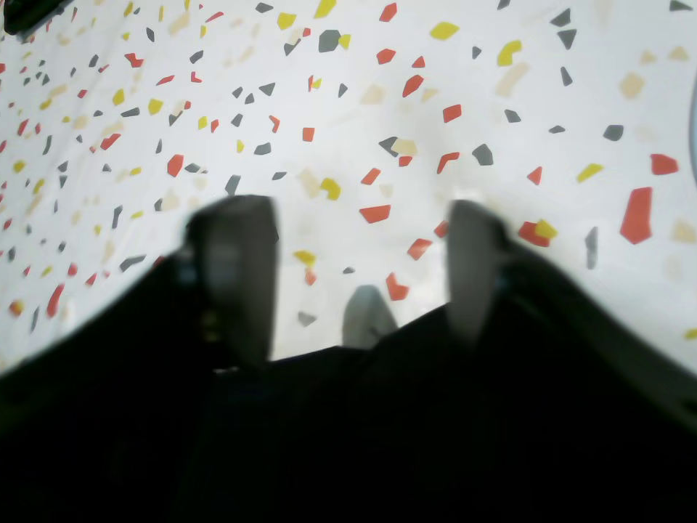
**distance camera the spot at pixel <411, 296>
[A] 166 mm
[B] 78 mm
[C] 37 mm
[D] 354 mm**
A

**If you measured straight from the spot at pixel <528, 73> to the spot at pixel <211, 184> with a ruler, what would you get?
[A] 167 mm
[B] 737 mm
[C] 351 mm**
A

**What distance is there between the spot at pixel <411, 296> and the spot at pixel <30, 242>?
[A] 142 mm
[B] 268 mm**
B

**Tell me the distance between the spot at pixel <471, 174> and the spot at pixel <657, 62>.
[A] 54 mm
[B] 80 mm
[C] 119 mm
[D] 176 mm**
B

**Which sits further from the lens, the spot at pixel <471, 174> or the spot at pixel <215, 99>?
[A] the spot at pixel <215, 99>
[B] the spot at pixel <471, 174>**
A

**For this photo, is the spot at pixel <211, 184> or the spot at pixel <528, 73> closer to the camera?
[A] the spot at pixel <528, 73>
[B] the spot at pixel <211, 184>**
A

